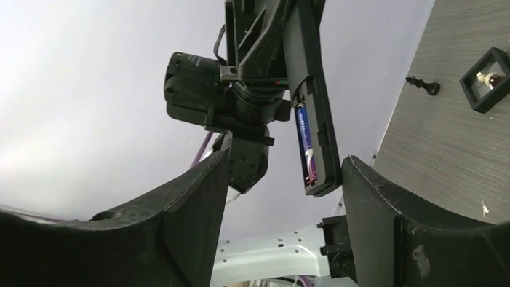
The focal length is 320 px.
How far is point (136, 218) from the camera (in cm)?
7.1
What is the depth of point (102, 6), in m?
0.64
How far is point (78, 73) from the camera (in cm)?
66.3
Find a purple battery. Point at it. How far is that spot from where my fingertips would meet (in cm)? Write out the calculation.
Where the fingertips would meet: at (284, 162), depth ≈ 14.9 cm
Purple battery: at (300, 110), depth ≈ 16.7 cm
Ahead = object depth - fingertip depth = 16.7 - 14.9 = 1.8 cm
Right of the fingertips ≈ 0.8 cm
Down from the fingertips ≈ -2.5 cm
Straight-line distance = √(ahead² + right² + down²) = √(1.8² + 0.8² + (-2.5)²) = 3.2 cm
